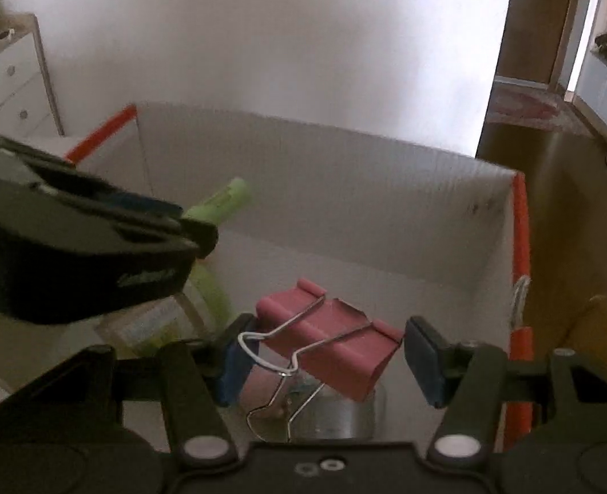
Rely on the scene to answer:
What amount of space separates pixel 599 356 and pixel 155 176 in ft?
1.240

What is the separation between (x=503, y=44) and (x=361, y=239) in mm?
2525

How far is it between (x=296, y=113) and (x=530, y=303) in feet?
2.927

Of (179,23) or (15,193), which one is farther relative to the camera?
(179,23)

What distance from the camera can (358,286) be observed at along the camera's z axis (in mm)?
293

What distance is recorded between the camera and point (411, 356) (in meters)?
0.129

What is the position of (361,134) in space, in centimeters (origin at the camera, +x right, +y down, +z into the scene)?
(3.4, -6.6, 24.3)

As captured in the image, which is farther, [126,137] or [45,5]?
[45,5]

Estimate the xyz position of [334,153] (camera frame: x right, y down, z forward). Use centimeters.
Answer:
(1.9, -5.7, 25.6)

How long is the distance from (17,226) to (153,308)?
0.501 feet

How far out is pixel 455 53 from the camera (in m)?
0.927

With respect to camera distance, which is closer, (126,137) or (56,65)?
(126,137)

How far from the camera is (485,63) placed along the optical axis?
934 millimetres

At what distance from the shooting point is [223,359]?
10.7 centimetres

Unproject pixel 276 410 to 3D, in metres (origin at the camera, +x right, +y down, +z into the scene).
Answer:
(-0.015, 0.085, 0.213)

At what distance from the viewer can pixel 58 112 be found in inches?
42.84

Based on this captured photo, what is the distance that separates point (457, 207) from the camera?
248mm

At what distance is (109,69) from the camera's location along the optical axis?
39.75 inches

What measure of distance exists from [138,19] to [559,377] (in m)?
1.134

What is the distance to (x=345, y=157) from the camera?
255 mm

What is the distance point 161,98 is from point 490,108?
174.5cm

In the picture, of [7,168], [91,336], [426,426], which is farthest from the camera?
[91,336]

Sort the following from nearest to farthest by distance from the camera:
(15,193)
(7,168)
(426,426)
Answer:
(15,193), (7,168), (426,426)
